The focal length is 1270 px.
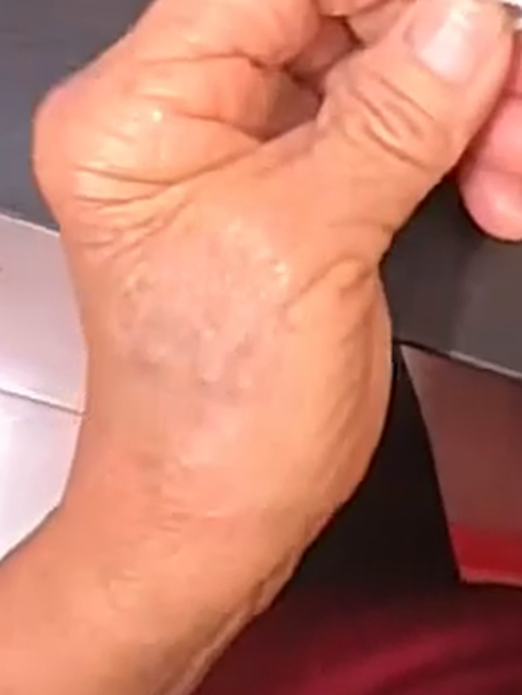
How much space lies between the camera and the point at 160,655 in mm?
229

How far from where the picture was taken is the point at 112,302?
0.665ft

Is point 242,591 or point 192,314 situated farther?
point 242,591

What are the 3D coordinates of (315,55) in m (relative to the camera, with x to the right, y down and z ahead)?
(0.009, -0.051, 0.221)

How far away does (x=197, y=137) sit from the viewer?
19.8 cm

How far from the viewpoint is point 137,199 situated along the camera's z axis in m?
0.198

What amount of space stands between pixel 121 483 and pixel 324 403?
0.037 metres

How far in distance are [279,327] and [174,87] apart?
0.133 ft

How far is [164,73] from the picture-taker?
0.196m

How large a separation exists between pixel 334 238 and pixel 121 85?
41mm

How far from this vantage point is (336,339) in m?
0.199

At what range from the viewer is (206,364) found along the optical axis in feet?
0.657

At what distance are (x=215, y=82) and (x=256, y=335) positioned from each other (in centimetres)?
4.0

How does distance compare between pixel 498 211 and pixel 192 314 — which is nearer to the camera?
pixel 192 314

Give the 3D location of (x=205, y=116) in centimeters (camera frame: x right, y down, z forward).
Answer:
(-0.9, -3.6, 19.7)

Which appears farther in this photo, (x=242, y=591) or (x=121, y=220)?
(x=242, y=591)

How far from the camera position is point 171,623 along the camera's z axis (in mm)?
221

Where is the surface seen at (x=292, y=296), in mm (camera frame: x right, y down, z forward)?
(5, -8, 195)

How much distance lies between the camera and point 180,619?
221 mm

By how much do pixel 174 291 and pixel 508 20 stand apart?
7.1cm
